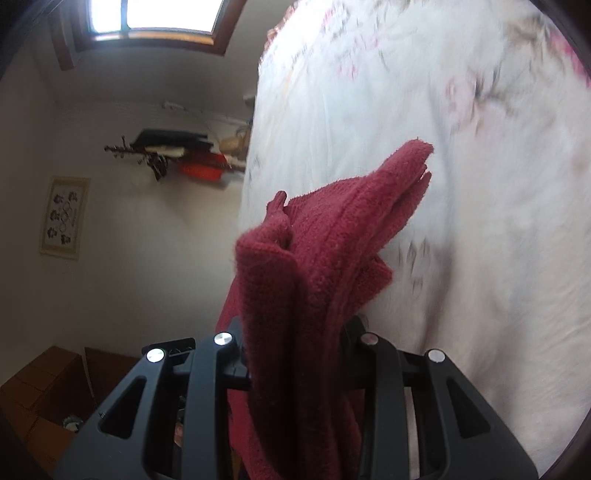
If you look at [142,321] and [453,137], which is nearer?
[453,137]

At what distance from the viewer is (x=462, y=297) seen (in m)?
0.131

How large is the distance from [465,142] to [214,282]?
8.067ft

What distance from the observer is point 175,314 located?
2095mm

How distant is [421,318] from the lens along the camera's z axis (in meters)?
0.158

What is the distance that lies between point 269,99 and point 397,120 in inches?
27.93

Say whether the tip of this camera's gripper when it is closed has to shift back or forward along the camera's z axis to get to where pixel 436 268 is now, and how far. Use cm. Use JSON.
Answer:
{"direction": "forward", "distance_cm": 2.6}

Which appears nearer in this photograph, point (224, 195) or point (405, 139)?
point (405, 139)

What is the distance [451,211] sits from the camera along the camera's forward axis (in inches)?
6.04

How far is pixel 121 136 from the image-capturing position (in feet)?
5.820

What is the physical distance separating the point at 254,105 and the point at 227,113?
377 mm

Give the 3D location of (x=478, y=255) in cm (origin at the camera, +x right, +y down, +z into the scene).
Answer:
(13.3, 1.0, 12.7)

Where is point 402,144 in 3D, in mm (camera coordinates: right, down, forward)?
(116, -109, 214)

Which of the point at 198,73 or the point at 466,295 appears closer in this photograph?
the point at 466,295

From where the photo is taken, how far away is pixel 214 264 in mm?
2321

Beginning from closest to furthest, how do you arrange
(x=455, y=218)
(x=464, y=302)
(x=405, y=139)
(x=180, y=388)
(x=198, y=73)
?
(x=180, y=388)
(x=464, y=302)
(x=455, y=218)
(x=405, y=139)
(x=198, y=73)

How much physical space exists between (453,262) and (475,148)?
0.097 m

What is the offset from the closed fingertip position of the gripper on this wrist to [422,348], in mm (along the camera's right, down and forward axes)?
(102, 50, 21)

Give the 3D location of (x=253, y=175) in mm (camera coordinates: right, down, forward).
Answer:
(-154, -236, 770)

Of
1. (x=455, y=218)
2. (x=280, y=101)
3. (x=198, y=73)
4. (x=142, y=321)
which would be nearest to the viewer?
(x=455, y=218)

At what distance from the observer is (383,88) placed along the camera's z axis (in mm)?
248

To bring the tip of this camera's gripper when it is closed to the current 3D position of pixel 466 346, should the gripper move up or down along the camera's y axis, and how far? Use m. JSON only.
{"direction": "down", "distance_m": 0.040}

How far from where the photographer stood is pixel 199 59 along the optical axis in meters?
1.444

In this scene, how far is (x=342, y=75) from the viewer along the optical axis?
13.61 inches

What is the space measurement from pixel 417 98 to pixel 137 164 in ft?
8.480

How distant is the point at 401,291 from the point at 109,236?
8.520 ft

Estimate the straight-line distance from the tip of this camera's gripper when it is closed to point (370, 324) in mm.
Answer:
118
